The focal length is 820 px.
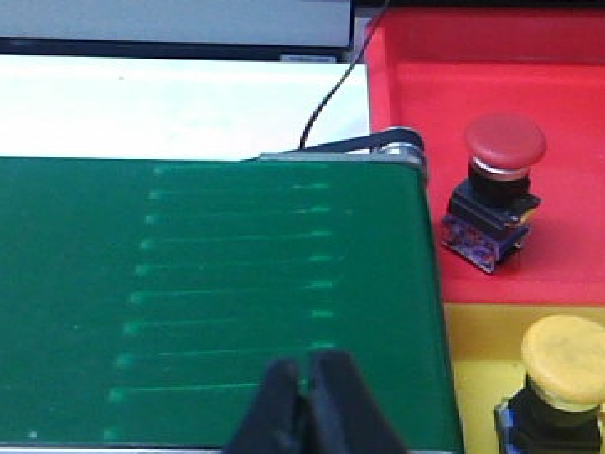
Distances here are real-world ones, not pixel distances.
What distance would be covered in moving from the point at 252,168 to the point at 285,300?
8.0 centimetres

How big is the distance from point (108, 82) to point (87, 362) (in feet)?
0.945

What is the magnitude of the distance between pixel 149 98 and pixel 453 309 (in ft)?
0.864

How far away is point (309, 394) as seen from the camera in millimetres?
101

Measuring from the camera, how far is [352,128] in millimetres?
513

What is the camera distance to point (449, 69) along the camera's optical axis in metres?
0.555

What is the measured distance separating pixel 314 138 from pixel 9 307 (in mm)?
236

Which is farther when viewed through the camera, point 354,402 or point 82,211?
point 82,211

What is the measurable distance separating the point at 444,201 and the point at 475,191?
0.061 metres

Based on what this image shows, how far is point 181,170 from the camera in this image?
1.243ft

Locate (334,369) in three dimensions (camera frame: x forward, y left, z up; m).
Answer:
(0.107, -0.004, -0.018)

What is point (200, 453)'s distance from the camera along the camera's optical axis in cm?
28.2

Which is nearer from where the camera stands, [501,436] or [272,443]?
[272,443]

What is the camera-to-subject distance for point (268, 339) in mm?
313

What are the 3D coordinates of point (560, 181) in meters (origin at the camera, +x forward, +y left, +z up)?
(0.476, -0.150, 0.026)

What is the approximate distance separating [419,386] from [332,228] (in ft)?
0.279

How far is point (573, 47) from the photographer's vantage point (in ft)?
1.797

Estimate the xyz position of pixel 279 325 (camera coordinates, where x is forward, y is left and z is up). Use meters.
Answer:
(0.317, 0.009, -0.038)

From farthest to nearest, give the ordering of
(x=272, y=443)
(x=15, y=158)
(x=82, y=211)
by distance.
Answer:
(x=15, y=158) > (x=82, y=211) > (x=272, y=443)

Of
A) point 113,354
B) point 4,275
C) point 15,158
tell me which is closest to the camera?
point 113,354

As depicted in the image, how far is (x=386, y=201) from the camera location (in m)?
0.366

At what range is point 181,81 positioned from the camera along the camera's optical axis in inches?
21.70
